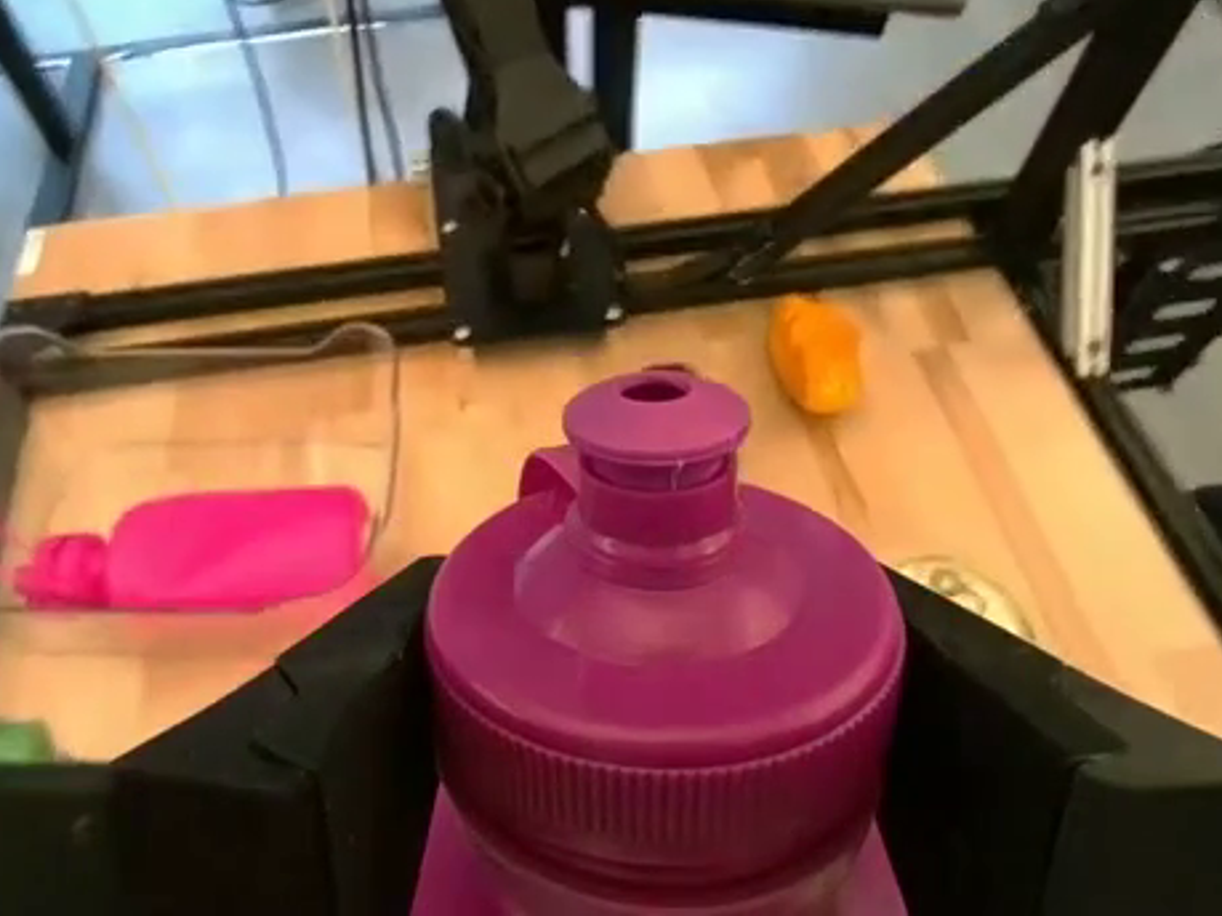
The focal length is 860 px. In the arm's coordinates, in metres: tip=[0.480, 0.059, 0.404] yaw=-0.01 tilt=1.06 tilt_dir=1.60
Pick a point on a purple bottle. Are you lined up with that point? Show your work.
Purple bottle: pixel (658, 672)
Spot straight below the gripper: (622, 593)
Error right in the picture ~ 0.003 m
Error up in the picture ~ -0.016 m
Picture right, in the arm's axes = (cos(yaw), sin(yaw)) = (cos(-0.01), sin(-0.01)) = (1.000, -0.010)
Picture up, in the arm's axes = (-sin(yaw), cos(yaw)) = (0.010, 1.000)
Move = error right * picture right + error up * picture up = 0.003 * (1.000, -0.010) + (-0.016) * (0.010, 1.000) = (0.003, -0.016) m
Goal = tip + move = (0.480, 0.059) + (0.003, -0.016) = (0.483, 0.043) m
Distance to move = sqrt(0.003**2 + (-0.016)**2) = 0.016 m
Lined up (within 0.02 m)? 0.016 < 0.02, so yes
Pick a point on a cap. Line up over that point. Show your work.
Cap: pixel (461, 730)
Spot straight below the gripper: (622, 593)
Error right in the picture ~ -0.018 m
Error up in the picture ~ -0.021 m
Picture right, in the arm's axes = (cos(yaw), sin(yaw)) = (cos(-0.01), sin(-0.01)) = (1.000, -0.010)
Picture up, in the arm's axes = (-sin(yaw), cos(yaw)) = (0.010, 1.000)
Move = error right * picture right + error up * picture up = -0.018 * (1.000, -0.010) + (-0.021) * (0.010, 1.000) = (-0.018, -0.021) m
Goal = tip + move = (0.480, 0.059) + (-0.018, -0.021) = (0.462, 0.038) m
Distance to move = sqrt((-0.018)**2 + (-0.021)**2) = 0.028 m
Already lined up (within 0.02 m)? 0.028 >= 0.02, so no
